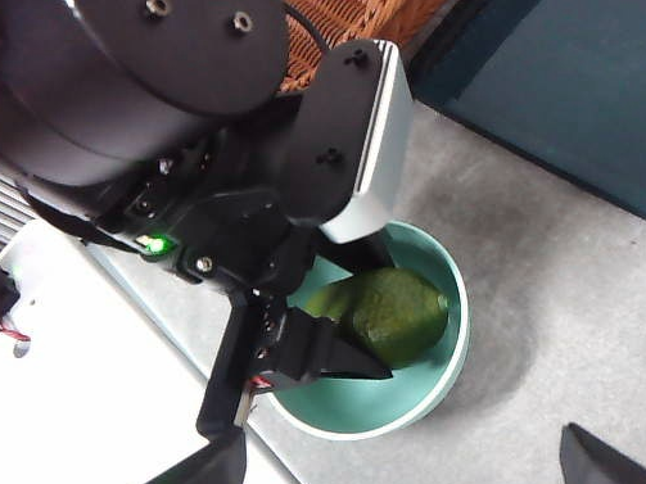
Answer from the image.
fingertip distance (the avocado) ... 0.156m.
